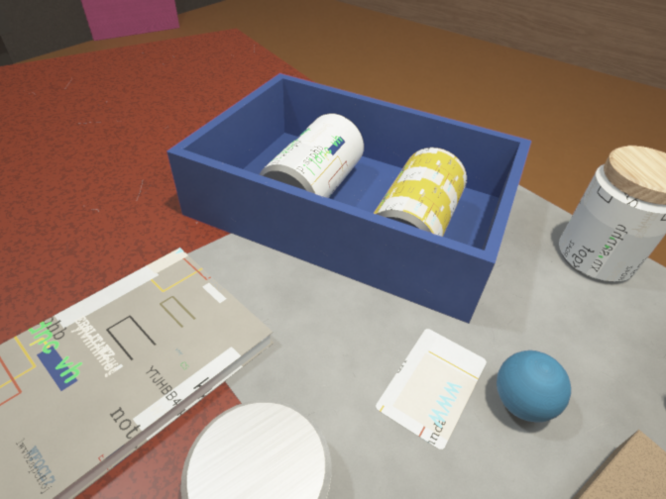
how far apart the can near (318, 156) and the card near (432, 388)
=> 9.3 inches
The can near (318, 156) closer than 40 inches to the lens?
=> yes
From where this photo was taken, how far away is the jar near (625, 212)?
=> 14.4 inches
What depth does the camera see the card near (432, 388) at?
=> 13.1 inches
depth of the surface at (251, 250) relative to the ball near (533, 386), how much more
=> 5.5 inches
The surface at (326, 491) and the surface at (29, 379): how much farther off is the second one?
=> 2.3 inches
